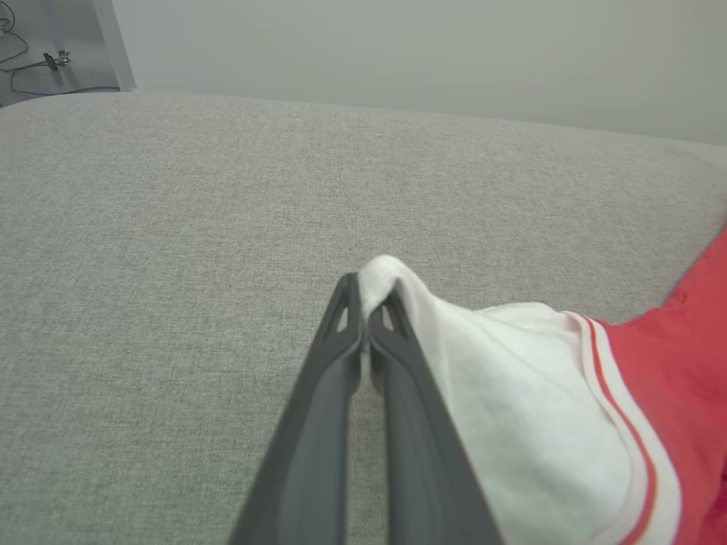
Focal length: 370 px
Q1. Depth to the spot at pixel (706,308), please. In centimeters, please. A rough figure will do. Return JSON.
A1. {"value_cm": 22}

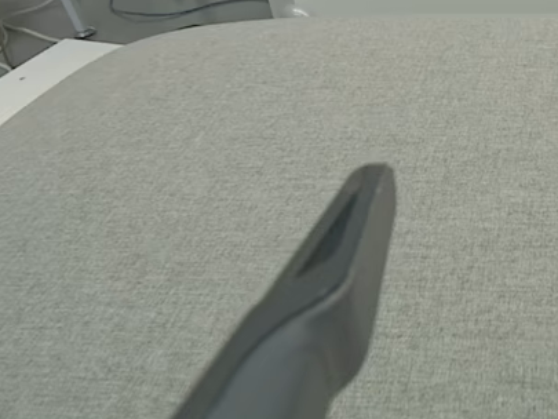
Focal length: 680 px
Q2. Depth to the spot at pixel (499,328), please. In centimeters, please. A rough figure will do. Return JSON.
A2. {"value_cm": 21}

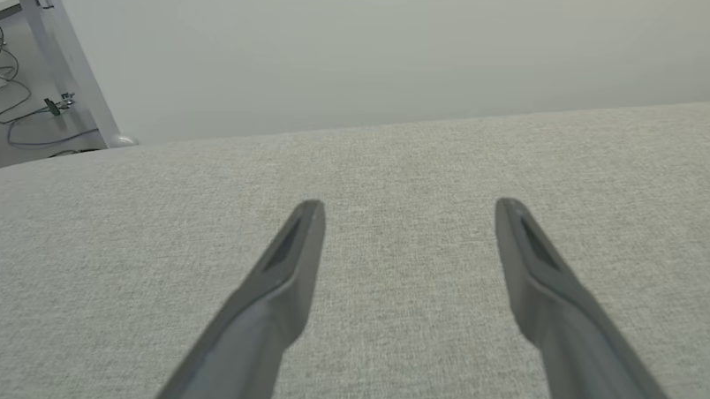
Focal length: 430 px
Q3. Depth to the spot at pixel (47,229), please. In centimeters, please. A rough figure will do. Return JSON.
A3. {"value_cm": 27}

